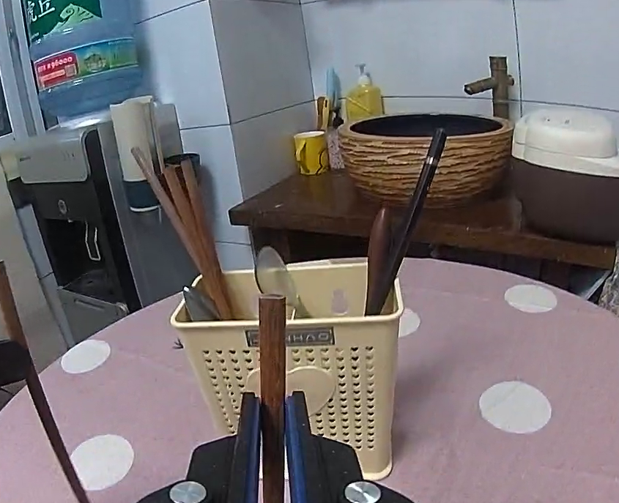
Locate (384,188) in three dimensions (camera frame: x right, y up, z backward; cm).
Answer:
(14.4, 12.2, -85.6)

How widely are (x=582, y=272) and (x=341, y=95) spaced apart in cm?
81.5

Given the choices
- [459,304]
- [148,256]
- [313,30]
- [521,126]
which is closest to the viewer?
[459,304]

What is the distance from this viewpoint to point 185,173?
300mm

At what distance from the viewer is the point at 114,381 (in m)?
0.46

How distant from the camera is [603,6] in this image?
0.80 metres

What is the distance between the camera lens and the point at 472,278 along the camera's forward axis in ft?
1.93

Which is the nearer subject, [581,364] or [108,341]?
[581,364]

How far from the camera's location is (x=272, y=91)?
3.612 ft

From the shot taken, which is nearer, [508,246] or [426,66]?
[508,246]

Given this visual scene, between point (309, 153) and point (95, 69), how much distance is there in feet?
1.88

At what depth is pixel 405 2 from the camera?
1.04 m

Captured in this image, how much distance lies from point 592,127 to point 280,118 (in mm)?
767

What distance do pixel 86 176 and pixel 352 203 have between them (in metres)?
0.55

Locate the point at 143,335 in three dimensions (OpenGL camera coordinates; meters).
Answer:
(-0.213, -0.106, -0.544)

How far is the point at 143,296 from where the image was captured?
1.01 meters

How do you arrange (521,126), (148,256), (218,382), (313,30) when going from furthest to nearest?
(313,30) > (148,256) > (521,126) > (218,382)

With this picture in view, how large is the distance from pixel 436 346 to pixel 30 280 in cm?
105.1

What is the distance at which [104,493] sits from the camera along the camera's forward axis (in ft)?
1.03

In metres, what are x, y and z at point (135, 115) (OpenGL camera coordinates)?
(-0.335, 0.275, -0.815)

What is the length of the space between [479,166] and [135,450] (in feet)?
2.37

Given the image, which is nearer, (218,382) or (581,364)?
(218,382)

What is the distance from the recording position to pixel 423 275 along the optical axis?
60.7 cm
